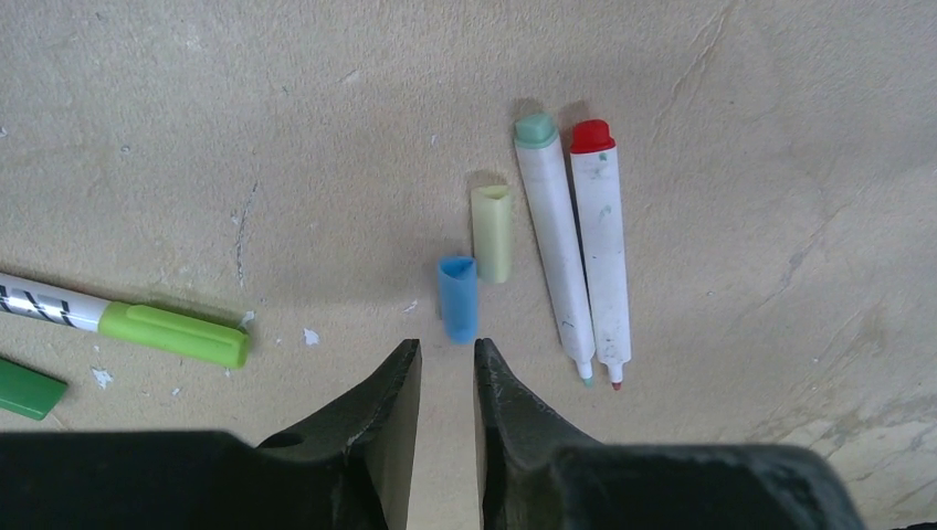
The cap @ (141, 325) is roughly 12 millimeters across.
The distance between the lens and the cap @ (141, 325) is 143 millimeters.
